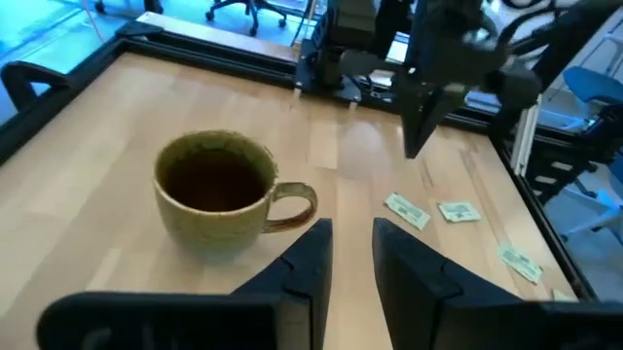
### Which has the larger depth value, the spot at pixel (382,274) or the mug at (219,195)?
The mug at (219,195).

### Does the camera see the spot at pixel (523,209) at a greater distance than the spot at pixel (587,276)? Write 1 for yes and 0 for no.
0

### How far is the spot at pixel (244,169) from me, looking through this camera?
About 31.3 centimeters.

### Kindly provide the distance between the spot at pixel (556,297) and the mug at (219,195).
About 43.4 centimeters.

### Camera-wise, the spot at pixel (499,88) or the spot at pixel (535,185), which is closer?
The spot at pixel (499,88).

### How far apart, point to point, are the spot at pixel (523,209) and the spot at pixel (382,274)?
About 52.6 centimeters.

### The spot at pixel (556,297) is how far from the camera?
About 39.6 centimeters.

